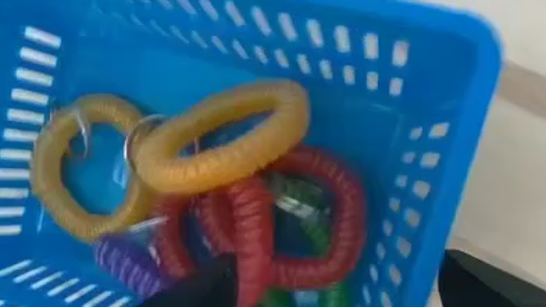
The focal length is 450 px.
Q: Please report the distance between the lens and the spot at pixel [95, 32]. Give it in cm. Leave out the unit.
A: 18
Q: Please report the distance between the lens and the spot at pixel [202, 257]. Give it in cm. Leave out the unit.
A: 16
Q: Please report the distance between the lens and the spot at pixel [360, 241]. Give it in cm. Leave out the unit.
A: 13
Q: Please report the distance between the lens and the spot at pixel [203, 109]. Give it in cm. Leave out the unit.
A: 15
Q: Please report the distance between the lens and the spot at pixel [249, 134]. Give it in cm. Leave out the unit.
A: 13
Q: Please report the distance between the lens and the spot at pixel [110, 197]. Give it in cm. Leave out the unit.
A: 18
